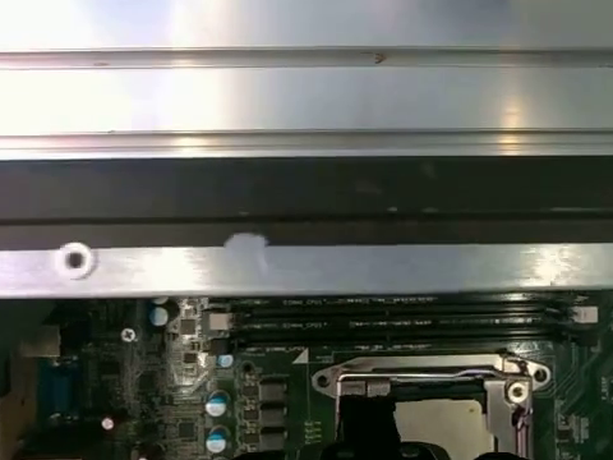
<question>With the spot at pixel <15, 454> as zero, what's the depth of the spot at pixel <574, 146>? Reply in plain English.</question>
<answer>Measured from the camera, the spot at pixel <574, 146> sits behind the spot at pixel <15, 454> by 4.9 centimetres.</answer>
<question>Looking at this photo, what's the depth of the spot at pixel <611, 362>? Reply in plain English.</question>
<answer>In this image, the depth of the spot at pixel <611, 362> is roughly 21.4 centimetres.</answer>
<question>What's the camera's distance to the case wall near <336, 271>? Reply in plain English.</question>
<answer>Along the camera's viewing axis, the case wall near <336, 271> is 6.9 centimetres out.</answer>
